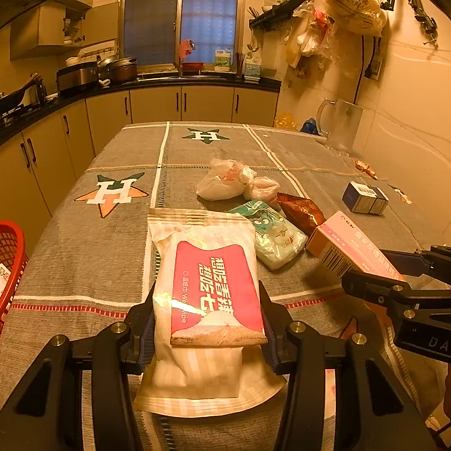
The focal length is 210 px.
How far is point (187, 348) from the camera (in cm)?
7.8
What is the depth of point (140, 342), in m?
0.070
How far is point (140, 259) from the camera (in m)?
0.188
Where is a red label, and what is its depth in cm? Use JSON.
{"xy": [210, 281], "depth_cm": 10.2}
